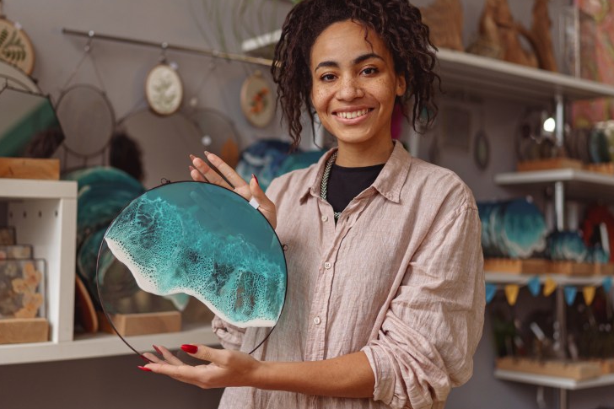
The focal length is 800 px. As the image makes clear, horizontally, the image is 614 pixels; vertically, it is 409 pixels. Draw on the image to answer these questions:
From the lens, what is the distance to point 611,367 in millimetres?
2992

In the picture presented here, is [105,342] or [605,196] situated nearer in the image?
[105,342]

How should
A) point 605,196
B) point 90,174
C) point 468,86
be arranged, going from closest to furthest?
point 90,174, point 468,86, point 605,196

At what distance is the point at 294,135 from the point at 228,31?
0.82m

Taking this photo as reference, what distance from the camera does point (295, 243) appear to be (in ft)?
4.57

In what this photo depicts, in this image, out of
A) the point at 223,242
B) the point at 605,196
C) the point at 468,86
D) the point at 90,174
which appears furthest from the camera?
the point at 605,196

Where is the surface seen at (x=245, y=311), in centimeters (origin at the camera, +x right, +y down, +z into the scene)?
(-10, 17, 126)

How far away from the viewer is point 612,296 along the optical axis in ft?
11.5

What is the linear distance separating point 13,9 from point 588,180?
203 centimetres

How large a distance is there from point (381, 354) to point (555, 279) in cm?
171

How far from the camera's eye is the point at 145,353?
1.17 meters

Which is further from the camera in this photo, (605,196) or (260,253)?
(605,196)

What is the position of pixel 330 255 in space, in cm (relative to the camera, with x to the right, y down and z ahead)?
(4, 8, 132)

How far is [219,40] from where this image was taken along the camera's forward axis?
7.51 feet

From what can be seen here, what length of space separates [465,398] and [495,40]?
50.4 inches

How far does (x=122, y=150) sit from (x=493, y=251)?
1.33 m

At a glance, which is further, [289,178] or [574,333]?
[574,333]

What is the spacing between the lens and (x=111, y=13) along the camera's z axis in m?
2.07

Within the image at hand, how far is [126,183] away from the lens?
75.7 inches

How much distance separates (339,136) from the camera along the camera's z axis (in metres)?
1.35

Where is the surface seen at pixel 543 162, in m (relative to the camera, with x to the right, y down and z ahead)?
(0.88, -0.16, 3.02)

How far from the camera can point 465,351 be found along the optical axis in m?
1.28

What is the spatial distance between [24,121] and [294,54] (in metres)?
0.65
